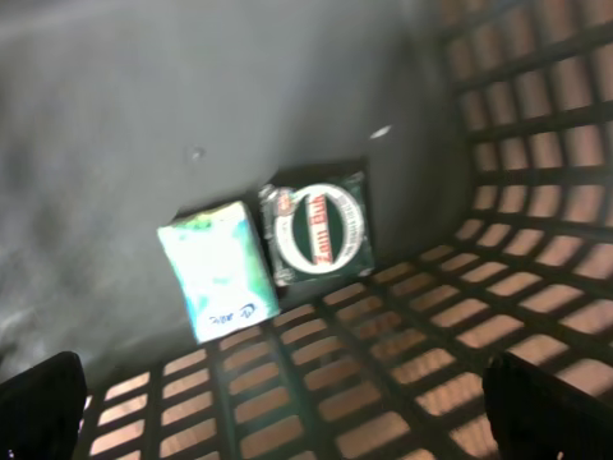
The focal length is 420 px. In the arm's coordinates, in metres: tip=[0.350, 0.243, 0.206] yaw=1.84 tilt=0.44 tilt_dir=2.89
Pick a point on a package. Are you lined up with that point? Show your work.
Package: at (211, 247)
Where the gripper would land: (219, 268)
Gap right in the image ≈ -0.005 m
Gap up in the image ≈ 0.012 m
Image right, in the arm's axes = (cos(yaw), sin(yaw)) = (cos(1.84), sin(1.84)) = (-0.266, 0.964)
Image up, in the arm's axes = (-sin(yaw), cos(yaw)) = (-0.964, -0.266)
Move = gap right × image right + gap up × image up = -0.005 × (-0.266, 0.964) + 0.012 × (-0.964, -0.266) = (-0.010, -0.008) m
New position = tip + move = (0.350, 0.243) + (-0.010, -0.008) = (0.340, 0.235) m
Distance to move = √((-0.010)² + (-0.008)²) = 0.013 m
Lined up (within 0.02 m)? 0.013 < 0.02, so yes
